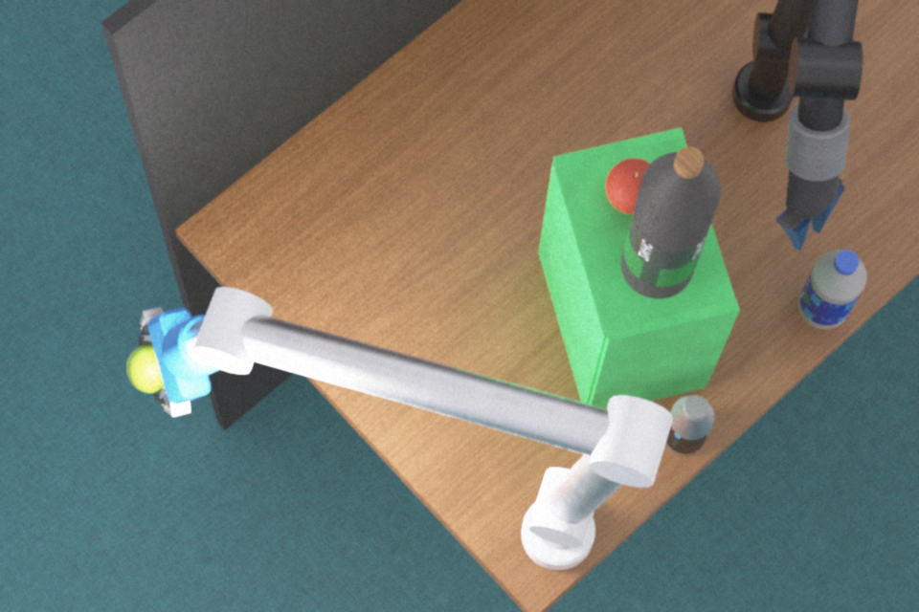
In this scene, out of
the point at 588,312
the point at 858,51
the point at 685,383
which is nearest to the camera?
the point at 858,51

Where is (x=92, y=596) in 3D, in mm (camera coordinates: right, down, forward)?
(-628, 497, 3638)

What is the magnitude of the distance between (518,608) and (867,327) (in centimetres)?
81.9

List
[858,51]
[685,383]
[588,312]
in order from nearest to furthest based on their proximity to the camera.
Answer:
1. [858,51]
2. [588,312]
3. [685,383]

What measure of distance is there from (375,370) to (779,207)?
796 mm

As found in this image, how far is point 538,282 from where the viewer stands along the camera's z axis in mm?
2860

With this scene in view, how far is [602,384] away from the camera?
2.678 m

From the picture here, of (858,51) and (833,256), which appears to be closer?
(858,51)

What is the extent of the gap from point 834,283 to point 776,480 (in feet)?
3.496

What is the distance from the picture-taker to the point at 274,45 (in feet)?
8.697

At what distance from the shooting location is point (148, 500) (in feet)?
12.132

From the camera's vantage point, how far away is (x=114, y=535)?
3.676m

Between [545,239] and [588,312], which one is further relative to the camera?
[545,239]

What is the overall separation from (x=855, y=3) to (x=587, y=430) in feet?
1.790

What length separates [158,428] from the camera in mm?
3742

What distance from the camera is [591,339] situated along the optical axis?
102.87 inches

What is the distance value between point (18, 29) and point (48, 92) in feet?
0.477

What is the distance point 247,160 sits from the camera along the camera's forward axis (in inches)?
113.06

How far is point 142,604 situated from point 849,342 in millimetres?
1335

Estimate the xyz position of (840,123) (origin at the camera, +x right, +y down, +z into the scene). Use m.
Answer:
(0.419, -0.201, 2.344)

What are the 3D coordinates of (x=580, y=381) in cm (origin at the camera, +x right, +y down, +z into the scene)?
(15.8, 9.8, 277.0)

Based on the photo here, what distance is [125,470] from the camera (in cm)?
371.5

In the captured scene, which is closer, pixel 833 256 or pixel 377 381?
pixel 377 381
